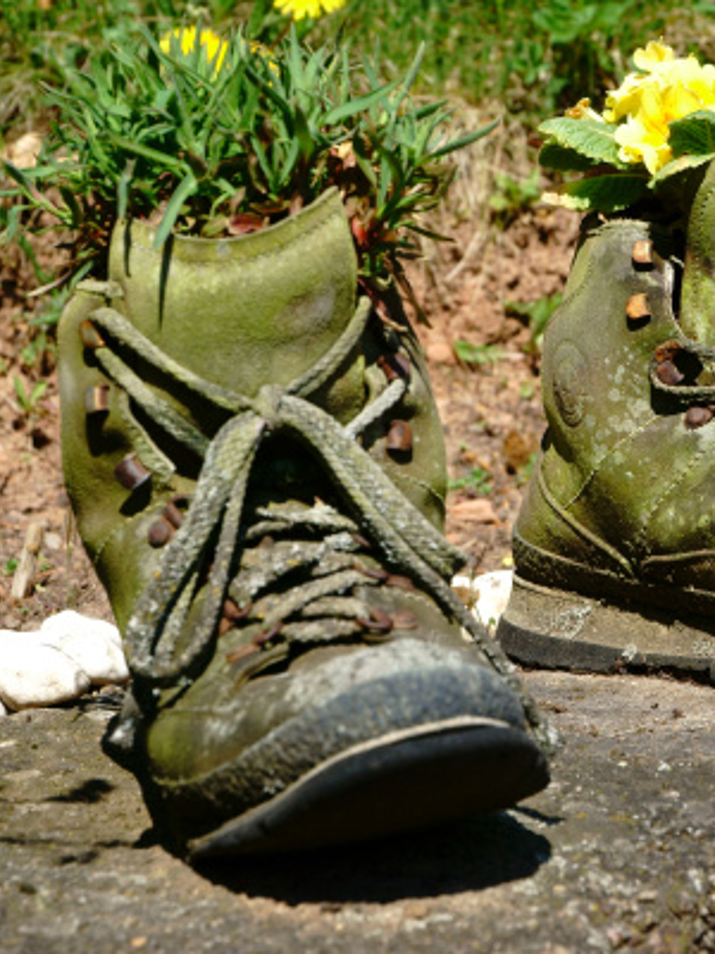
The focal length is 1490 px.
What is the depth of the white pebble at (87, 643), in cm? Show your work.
Endpoints: (51, 615), (127, 680)
Actual size ~ 17.7 cm
Size in pixels = sqrt((127 - 51)**2 + (680 - 615)**2) = 100 px
Depth = focal length * actual size / size in pixels = 1490 * 17.7 / 100 = 263.7 cm
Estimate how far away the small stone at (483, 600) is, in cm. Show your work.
Endpoints: (491, 570), (491, 631)
Actual size ~ 13.8 cm
Size in pixels = 631 - 570 = 61 px
Depth = focal length * actual size / size in pixels = 1490 * 13.8 / 61 = 337.1 cm
